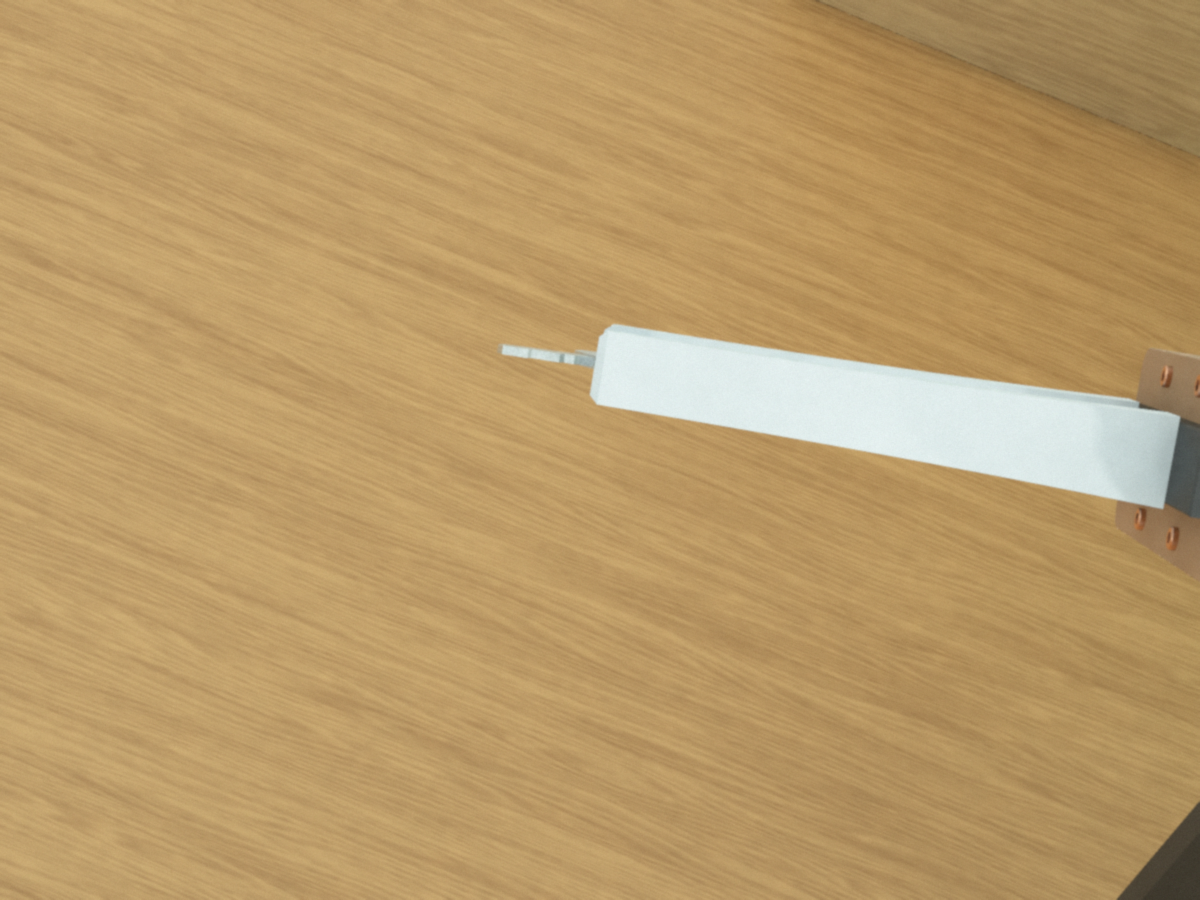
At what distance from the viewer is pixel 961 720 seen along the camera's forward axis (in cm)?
191.0

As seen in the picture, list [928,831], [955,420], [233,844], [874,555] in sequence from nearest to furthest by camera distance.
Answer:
1. [955,420]
2. [233,844]
3. [928,831]
4. [874,555]

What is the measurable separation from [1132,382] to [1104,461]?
71.19 inches

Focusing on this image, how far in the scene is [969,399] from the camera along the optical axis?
47.7 centimetres

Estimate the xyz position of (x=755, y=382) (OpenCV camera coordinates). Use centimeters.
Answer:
(3.2, -1.4, 48.0)

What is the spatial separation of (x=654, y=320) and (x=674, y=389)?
1638 millimetres

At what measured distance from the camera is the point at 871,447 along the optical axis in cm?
47.9

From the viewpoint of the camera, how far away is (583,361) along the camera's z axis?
1.627 ft

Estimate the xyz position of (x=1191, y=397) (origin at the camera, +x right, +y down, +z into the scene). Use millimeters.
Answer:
(124, -11, 493)

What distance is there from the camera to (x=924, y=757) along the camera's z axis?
1.875m

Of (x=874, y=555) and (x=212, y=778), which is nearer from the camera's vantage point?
(x=212, y=778)

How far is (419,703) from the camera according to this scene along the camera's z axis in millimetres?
1778

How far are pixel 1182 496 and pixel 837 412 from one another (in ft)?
0.230

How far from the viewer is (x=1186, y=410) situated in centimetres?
49.6

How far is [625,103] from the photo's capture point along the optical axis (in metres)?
2.304

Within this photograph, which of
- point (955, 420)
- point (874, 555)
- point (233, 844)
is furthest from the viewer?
point (874, 555)

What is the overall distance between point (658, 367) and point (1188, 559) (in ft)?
0.372

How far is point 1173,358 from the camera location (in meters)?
0.516

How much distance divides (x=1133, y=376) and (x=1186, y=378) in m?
1.785

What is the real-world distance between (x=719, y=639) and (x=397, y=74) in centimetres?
68.0

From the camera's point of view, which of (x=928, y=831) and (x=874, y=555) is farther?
(x=874, y=555)

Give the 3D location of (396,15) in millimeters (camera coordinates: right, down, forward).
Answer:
(-199, -424, 2297)

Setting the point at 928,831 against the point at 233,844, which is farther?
the point at 928,831
